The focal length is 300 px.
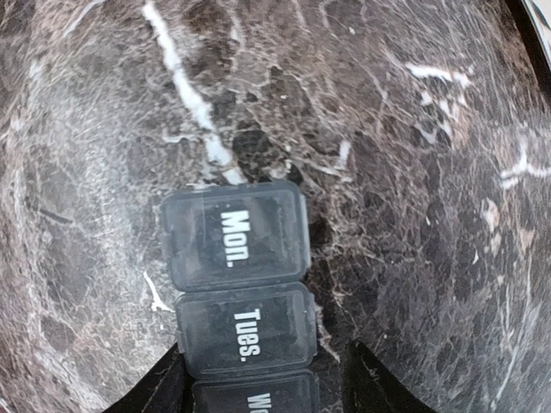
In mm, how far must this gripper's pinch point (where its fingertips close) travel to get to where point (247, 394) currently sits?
18

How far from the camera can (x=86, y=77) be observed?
9.5cm

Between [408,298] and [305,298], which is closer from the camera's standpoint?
[305,298]

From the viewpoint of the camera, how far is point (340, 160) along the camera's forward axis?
0.345 ft

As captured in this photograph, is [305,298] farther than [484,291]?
No

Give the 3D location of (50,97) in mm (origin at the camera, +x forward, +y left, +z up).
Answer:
(93, 89, 45)

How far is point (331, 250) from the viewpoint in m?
0.104

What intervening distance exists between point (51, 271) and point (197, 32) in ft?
0.363

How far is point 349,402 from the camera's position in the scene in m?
0.079

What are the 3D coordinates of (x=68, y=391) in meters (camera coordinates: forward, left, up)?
(0.092, 0.088, -0.082)

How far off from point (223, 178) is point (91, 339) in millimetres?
83

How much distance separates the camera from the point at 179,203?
79mm

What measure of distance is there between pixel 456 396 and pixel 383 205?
0.380 feet

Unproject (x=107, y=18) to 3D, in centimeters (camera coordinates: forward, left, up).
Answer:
(9.6, 6.9, 8.1)

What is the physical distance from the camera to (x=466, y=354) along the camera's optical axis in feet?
0.367

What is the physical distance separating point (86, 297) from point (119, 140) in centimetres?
6.1

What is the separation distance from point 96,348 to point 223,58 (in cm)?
12.4

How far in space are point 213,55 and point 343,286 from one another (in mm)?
100

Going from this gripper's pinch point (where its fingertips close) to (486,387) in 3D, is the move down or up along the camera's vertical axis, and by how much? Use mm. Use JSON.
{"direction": "down", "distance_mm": 52}

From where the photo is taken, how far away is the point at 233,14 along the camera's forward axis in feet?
0.332

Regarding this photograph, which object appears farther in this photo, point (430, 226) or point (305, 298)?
point (430, 226)

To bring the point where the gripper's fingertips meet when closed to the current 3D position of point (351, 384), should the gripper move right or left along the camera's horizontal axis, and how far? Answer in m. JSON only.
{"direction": "right", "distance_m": 0.025}

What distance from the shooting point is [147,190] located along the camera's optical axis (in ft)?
0.321

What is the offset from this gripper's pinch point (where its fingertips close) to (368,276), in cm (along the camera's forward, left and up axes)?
(1.2, -3.8, 2.5)

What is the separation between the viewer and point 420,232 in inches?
4.27
